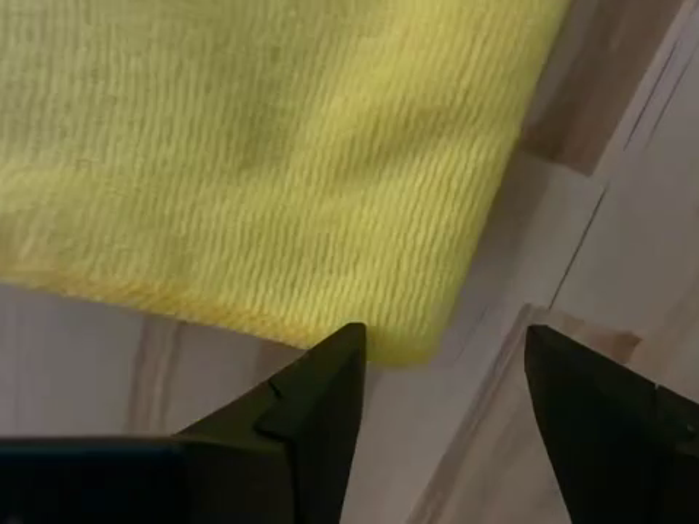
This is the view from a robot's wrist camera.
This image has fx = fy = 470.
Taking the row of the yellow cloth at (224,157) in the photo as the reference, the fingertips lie below it.
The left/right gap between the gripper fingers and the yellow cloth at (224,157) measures 53 mm to the left.
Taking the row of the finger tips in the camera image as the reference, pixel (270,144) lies above it.
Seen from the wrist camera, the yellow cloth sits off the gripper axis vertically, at 42 mm up.
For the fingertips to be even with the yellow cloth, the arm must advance 15 mm.
